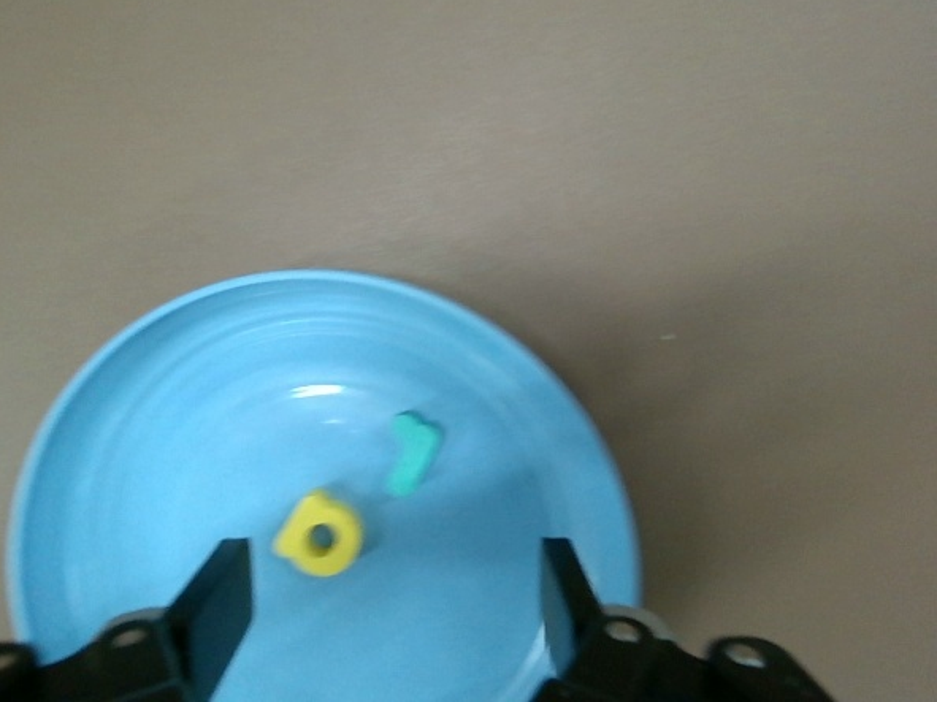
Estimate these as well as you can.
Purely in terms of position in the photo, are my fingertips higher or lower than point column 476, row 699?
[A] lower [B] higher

B

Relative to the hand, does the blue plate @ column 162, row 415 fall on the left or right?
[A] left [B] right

A

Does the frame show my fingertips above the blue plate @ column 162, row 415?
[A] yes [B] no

B

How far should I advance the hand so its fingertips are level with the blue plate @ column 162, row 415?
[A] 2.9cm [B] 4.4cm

B

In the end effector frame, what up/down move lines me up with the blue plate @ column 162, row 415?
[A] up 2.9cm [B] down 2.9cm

A

